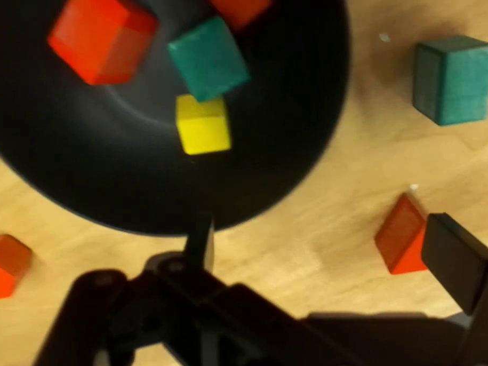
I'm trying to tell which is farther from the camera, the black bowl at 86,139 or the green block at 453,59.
The black bowl
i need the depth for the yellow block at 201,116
About 207 mm
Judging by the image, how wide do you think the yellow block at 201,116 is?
About 27 mm
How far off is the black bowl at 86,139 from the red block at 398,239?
About 217 mm
